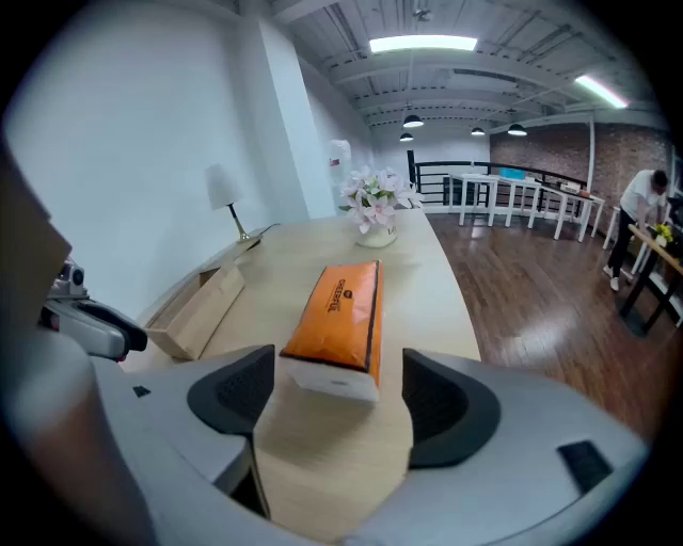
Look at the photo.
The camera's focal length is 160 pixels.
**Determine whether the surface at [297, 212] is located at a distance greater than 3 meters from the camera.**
Nope

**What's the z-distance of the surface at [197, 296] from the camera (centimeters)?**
About 23.6 centimeters.

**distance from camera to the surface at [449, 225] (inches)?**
The camera is 85.6 inches from the surface at [449, 225].

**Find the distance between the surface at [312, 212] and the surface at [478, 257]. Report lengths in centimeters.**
roughly 174.2 centimeters

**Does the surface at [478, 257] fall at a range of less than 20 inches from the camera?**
Nope

